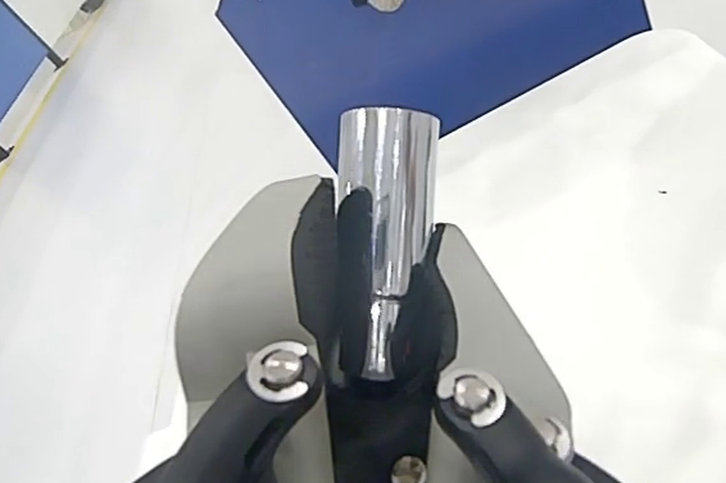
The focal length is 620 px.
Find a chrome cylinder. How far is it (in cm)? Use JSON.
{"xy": [388, 147], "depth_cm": 11.7}
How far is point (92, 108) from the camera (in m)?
3.767
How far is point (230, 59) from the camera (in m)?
3.046
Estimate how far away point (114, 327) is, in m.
1.965
